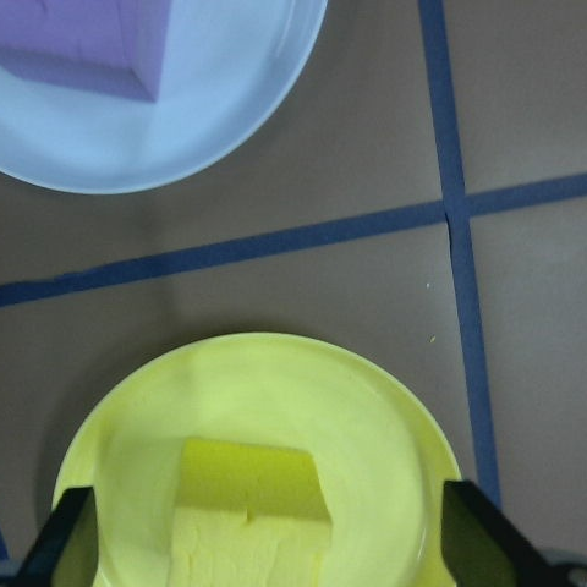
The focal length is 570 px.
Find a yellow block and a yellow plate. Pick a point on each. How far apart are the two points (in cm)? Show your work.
Yellow block: at (251, 502), depth ≈ 23.4 cm
Yellow plate: at (135, 415), depth ≈ 27.4 cm
Gap in the image plane ≈ 6.1 cm
Depth gap = 27.4 − 23.4 = 4.0 cm
Distance = √(gap in the image plane² + depth gap²) = √(6.1² + 4.0²) = 7.3 cm
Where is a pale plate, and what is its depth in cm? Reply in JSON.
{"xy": [196, 136], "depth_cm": 25.1}
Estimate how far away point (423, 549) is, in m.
0.284
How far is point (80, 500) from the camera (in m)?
0.137
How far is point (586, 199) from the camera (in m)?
0.263
